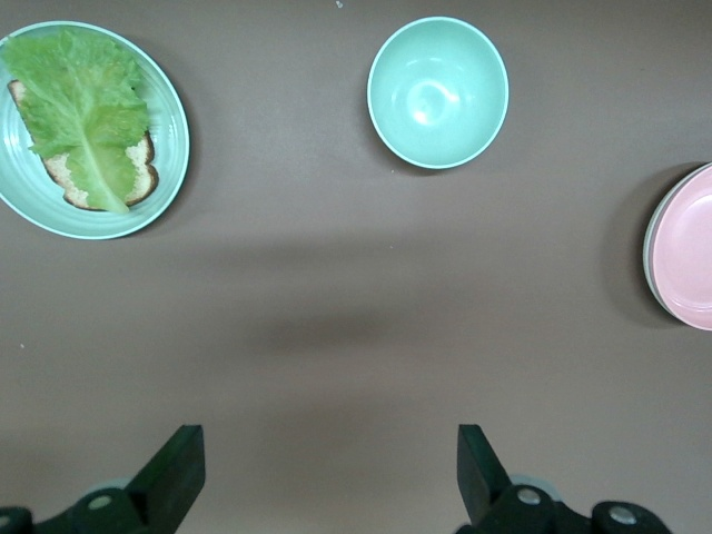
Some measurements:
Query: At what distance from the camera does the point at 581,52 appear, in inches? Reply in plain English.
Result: Its depth is about 18.0 in.
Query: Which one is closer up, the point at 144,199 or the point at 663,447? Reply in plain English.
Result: Going with the point at 144,199.
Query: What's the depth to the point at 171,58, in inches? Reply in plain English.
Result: Maybe 16.7 in.
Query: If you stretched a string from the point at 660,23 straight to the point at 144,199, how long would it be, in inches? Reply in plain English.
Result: About 22.7 in, straight-line.
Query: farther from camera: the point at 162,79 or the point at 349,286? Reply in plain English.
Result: The farther one is the point at 349,286.
